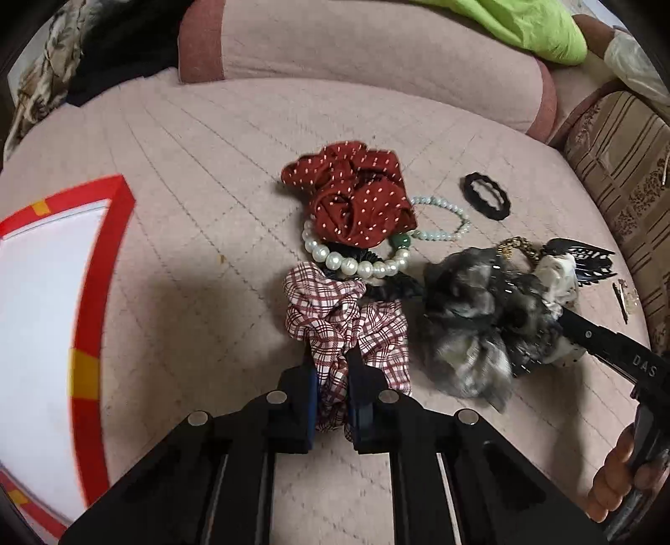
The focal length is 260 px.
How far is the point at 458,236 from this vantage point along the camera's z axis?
18.7 centimetres

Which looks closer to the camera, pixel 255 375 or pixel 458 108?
pixel 255 375

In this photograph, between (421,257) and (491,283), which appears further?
(421,257)

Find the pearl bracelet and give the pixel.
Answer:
[334,261]

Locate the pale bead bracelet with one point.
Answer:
[444,217]

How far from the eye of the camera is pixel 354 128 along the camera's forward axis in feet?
0.754

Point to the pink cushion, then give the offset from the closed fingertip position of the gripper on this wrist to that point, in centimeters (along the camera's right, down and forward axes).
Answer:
(201, 217), offset (-9.0, -7.9, 2.6)

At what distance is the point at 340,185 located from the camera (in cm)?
14.2

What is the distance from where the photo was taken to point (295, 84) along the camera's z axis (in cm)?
27.6

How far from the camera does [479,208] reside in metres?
0.205

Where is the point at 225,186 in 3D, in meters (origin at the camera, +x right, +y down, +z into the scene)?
(-0.080, -0.071, 0.172)

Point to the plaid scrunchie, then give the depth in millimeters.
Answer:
[344, 314], 115 millimeters

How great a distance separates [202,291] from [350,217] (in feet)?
0.307

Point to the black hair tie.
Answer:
(486, 194)

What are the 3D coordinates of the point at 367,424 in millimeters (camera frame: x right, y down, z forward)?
(11, 44, 71)

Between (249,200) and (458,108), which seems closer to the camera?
(249,200)

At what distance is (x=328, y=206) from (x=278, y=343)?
0.254ft

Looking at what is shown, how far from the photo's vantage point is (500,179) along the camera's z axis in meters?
0.240

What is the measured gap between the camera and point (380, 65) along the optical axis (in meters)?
0.302

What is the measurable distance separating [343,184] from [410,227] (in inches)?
1.98

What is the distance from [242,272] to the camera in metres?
0.145

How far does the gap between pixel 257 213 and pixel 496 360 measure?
17.1 cm
